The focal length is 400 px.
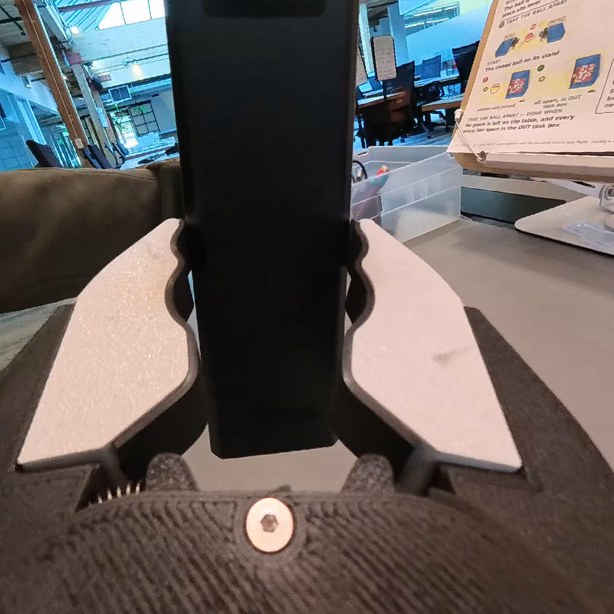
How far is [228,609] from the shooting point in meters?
0.05

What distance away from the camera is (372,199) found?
0.48 meters

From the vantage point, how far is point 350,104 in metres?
0.10

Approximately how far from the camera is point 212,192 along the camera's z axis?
108 millimetres

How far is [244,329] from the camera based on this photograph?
0.13m

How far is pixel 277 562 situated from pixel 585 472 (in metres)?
0.05

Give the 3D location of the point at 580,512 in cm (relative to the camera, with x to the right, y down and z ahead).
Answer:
(3.7, 2.7, 6.4)

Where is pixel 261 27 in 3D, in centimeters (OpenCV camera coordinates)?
(-1.2, -7.1, 8.9)

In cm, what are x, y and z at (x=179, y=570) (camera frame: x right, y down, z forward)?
(-1.6, 3.0, 5.0)

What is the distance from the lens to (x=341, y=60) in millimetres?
97

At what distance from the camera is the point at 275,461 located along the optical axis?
269mm

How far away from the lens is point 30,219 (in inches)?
12.86

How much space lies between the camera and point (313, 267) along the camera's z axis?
12.5cm
